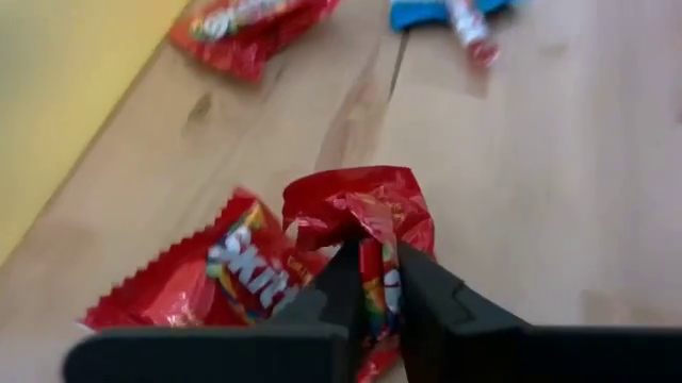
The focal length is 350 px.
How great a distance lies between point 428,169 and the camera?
14.7 centimetres

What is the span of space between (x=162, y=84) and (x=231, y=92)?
0.035 m

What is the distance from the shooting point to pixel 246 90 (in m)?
0.165

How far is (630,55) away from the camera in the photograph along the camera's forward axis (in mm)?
176

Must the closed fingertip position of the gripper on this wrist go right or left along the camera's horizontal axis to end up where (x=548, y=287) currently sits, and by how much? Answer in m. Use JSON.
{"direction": "right", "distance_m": 0.065}

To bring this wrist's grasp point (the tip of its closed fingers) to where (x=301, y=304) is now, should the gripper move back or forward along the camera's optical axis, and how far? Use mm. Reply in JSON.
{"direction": "back", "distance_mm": 44}

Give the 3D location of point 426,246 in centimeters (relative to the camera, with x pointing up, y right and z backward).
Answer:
(-1.7, 2.7, -11.3)

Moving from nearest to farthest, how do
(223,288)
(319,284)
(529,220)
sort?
(319,284), (223,288), (529,220)

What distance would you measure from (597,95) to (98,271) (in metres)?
0.231

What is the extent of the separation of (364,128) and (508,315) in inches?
4.32

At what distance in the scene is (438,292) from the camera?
2.81 inches

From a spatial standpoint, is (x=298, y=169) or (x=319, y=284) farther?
(x=298, y=169)

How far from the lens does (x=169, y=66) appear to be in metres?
0.171

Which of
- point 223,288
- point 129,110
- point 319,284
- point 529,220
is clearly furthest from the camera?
point 129,110

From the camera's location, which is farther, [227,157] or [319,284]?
[227,157]

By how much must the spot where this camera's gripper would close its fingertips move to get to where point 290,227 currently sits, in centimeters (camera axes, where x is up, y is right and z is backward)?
(0.8, -2.8, -0.9)

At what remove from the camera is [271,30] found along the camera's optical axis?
0.542 feet

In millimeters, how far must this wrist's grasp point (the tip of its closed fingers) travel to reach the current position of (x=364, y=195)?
19

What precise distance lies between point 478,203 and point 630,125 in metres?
0.087

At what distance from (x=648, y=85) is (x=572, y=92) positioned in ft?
0.128

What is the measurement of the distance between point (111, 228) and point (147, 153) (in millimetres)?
35

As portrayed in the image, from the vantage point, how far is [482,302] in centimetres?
6.7

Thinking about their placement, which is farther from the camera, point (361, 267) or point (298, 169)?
point (298, 169)

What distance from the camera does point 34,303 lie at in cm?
12.3

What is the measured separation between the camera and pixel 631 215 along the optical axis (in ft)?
0.456

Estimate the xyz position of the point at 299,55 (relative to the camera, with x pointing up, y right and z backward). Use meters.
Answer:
(0.071, -0.022, -0.175)

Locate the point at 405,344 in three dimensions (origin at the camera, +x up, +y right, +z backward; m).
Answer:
(-0.038, 0.016, -0.088)
